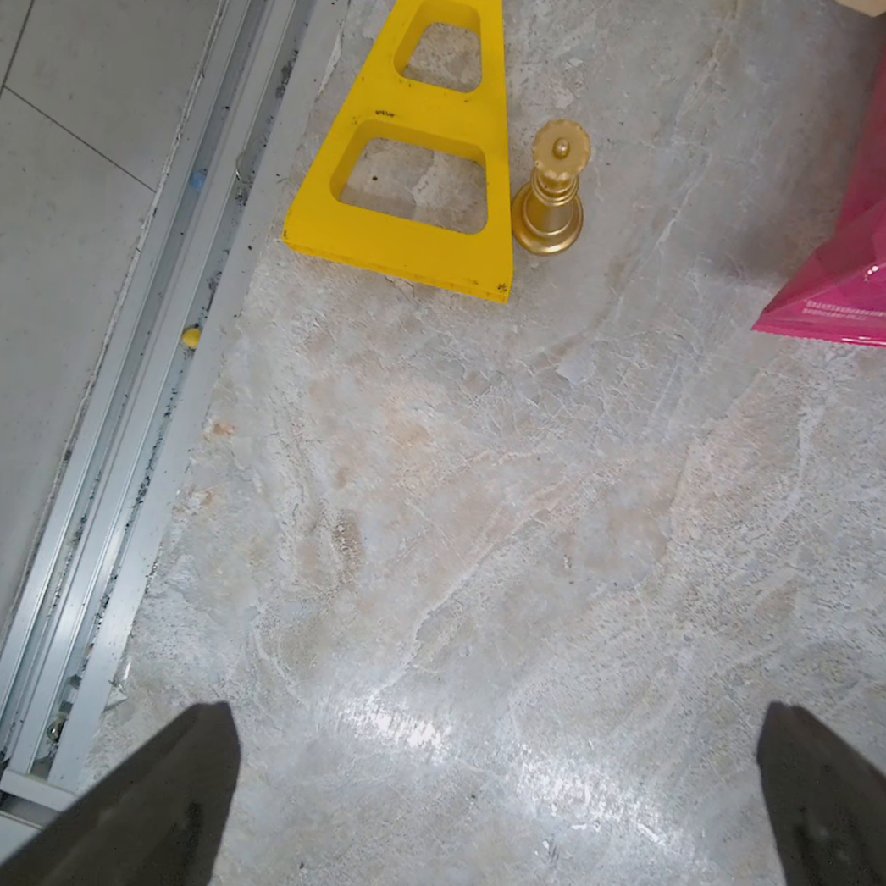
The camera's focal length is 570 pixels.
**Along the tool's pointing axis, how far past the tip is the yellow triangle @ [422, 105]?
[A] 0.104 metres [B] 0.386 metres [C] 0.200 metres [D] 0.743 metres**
C

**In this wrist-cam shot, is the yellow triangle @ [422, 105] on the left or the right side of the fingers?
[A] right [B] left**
B

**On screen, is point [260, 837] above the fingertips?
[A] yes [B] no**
B

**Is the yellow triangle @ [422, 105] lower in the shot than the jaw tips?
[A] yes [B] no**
B

